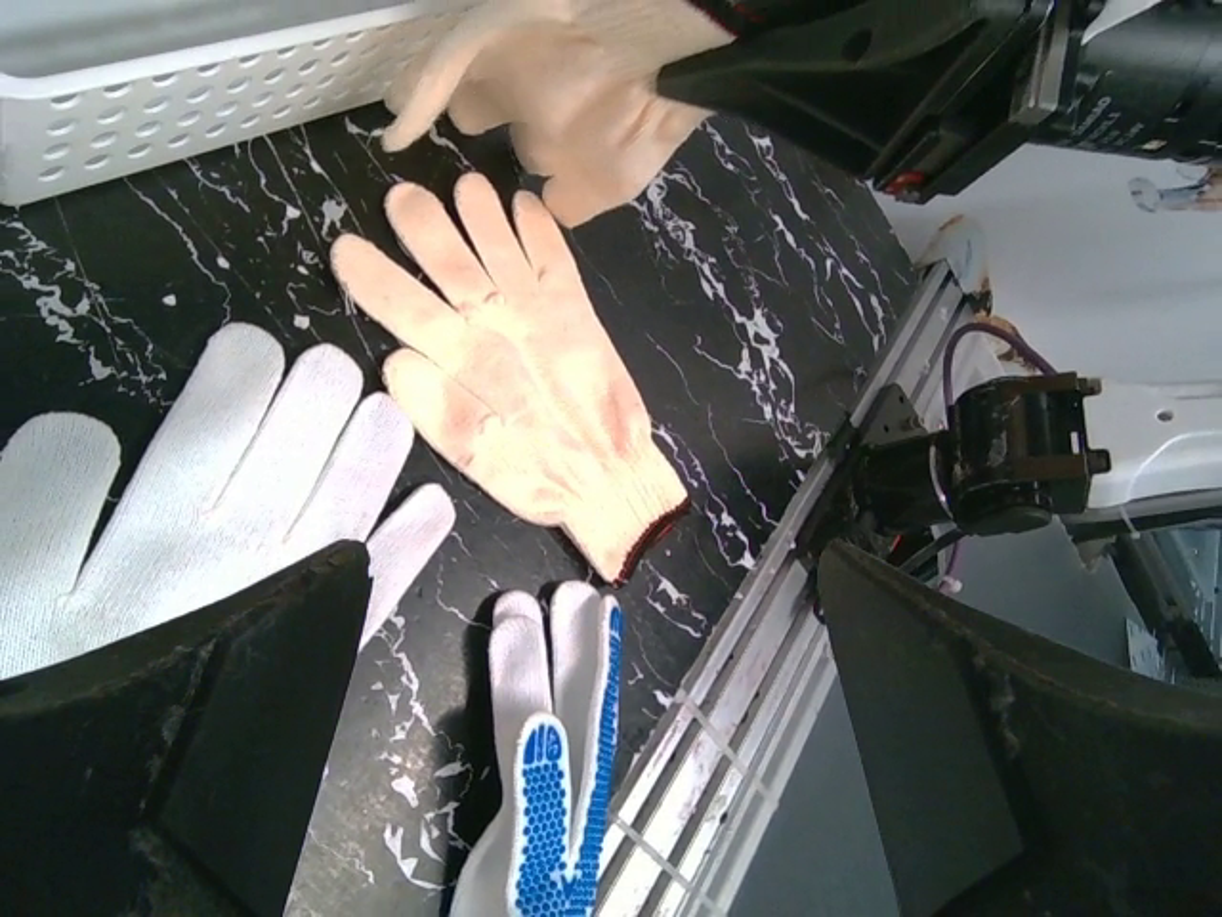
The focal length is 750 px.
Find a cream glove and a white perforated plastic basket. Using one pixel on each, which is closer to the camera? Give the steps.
Cream glove: pixel (510, 381), depth ≈ 35.6 cm
White perforated plastic basket: pixel (104, 123), depth ≈ 23.2 cm
Depths: 23.2 < 35.6
Closer to the camera: white perforated plastic basket
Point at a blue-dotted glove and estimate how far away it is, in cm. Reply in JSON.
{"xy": [531, 868], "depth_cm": 28.7}
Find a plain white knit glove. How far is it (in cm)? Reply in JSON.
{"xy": [260, 472], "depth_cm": 28.1}
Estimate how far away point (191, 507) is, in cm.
26.4
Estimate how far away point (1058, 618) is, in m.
0.69
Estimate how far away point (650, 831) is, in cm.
36.5
